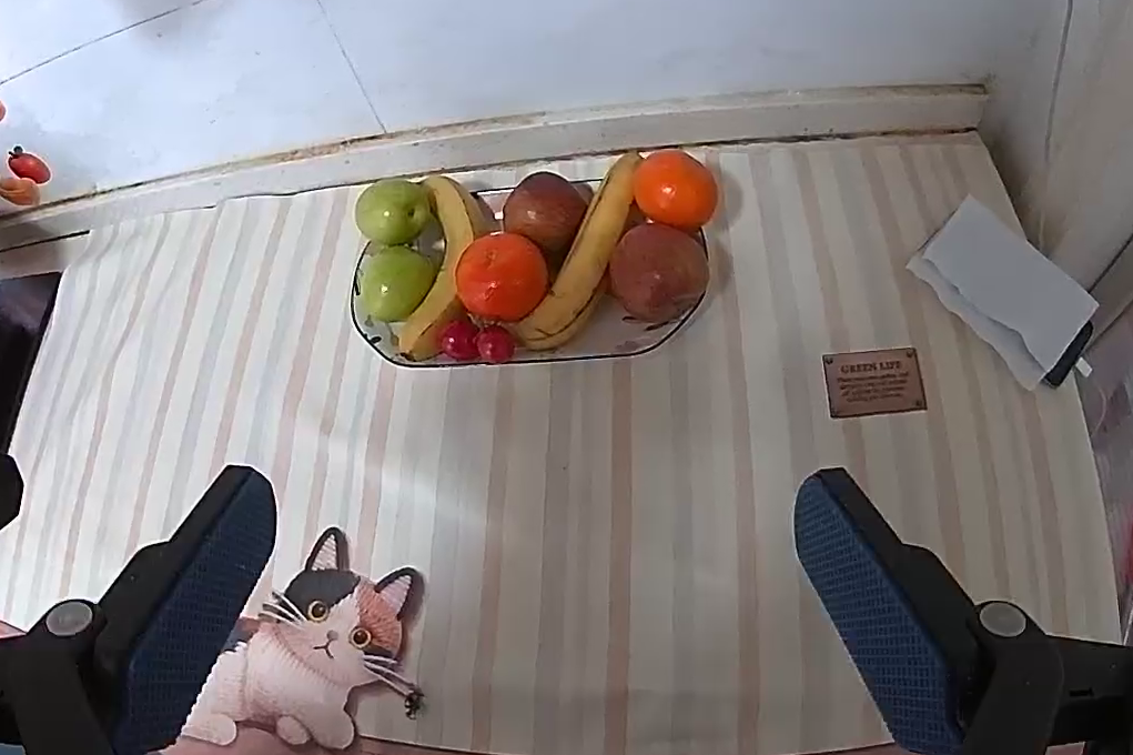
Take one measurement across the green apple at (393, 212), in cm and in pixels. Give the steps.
Actual size: about 5.9 cm
Opposite edges: (355, 212), (432, 212)
Apparent size = 432 - 355 = 77 px
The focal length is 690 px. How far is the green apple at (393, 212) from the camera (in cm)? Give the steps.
Distance from the camera = focal length * actual size / apparent size = 690 * 5.9 / 77 = 52.9 cm
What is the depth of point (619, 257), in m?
0.455
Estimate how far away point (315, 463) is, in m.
0.489
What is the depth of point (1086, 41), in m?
0.367
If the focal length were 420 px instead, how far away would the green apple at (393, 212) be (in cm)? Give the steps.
Distance from the camera = focal length * actual size / apparent size = 420 * 5.9 / 77 = 32.2 cm
